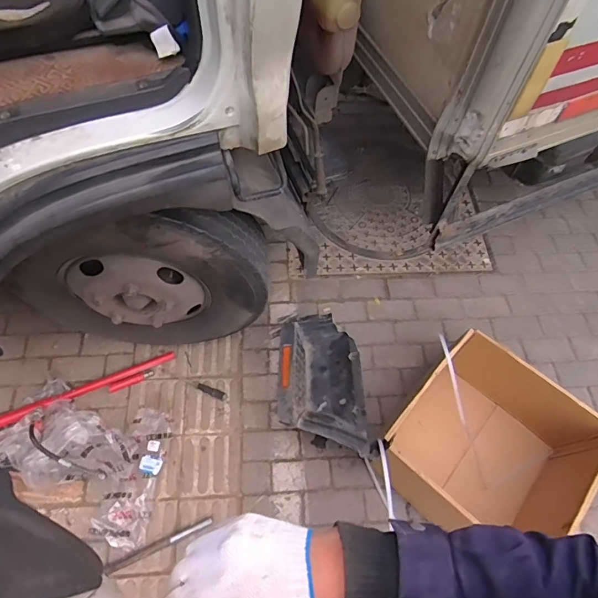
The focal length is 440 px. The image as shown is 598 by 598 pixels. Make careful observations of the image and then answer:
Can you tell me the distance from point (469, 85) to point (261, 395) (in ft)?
3.787

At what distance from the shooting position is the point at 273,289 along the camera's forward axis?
1772 millimetres

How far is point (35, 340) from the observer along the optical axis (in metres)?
1.633

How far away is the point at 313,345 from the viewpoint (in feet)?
5.272

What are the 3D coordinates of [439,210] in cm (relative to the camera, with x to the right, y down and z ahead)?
(42.9, -27.0, 133.5)

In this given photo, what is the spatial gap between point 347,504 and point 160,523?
1.922 ft

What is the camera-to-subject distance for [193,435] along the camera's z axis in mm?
1486

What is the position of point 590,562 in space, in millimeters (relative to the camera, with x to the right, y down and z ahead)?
(240, 218, 360)

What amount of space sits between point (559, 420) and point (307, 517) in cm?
83.3

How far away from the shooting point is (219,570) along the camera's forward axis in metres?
0.342

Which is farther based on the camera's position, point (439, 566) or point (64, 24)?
point (64, 24)

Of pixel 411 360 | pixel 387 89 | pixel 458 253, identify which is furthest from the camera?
pixel 458 253

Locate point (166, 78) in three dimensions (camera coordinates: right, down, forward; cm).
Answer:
(-24.4, -40.6, 80.2)

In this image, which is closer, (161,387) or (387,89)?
(387,89)

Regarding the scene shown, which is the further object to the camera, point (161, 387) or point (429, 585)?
point (161, 387)

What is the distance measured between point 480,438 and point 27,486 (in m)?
1.448

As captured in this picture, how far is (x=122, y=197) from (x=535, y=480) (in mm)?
1508

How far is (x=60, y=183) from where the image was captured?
83.2 centimetres

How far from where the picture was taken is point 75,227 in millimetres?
840

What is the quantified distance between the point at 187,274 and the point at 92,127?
46.6 cm

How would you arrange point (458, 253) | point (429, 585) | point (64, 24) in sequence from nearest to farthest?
point (429, 585) < point (64, 24) < point (458, 253)

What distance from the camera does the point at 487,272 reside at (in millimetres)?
1852

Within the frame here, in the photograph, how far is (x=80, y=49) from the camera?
83.6 centimetres
